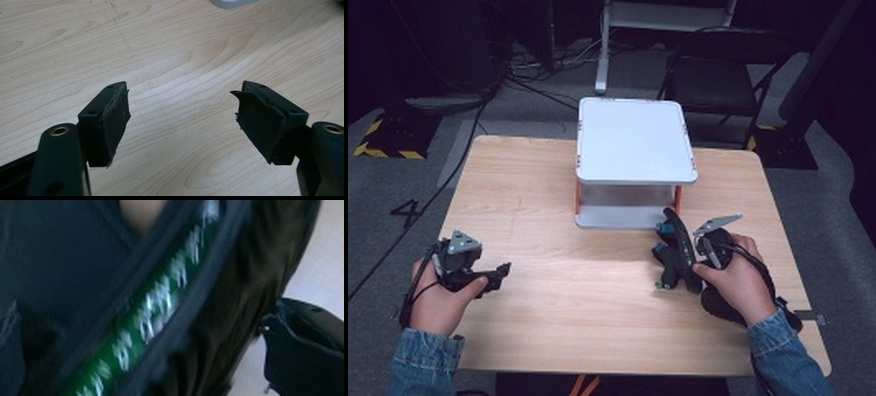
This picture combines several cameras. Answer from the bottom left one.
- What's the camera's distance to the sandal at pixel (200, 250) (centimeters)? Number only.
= 7.8
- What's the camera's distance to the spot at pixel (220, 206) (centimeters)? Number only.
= 7.9
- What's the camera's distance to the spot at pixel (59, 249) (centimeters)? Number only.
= 10.6
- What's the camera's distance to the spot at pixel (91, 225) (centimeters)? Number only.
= 11.3
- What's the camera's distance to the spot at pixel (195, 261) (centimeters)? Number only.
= 7.8
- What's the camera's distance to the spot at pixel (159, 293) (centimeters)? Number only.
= 7.8
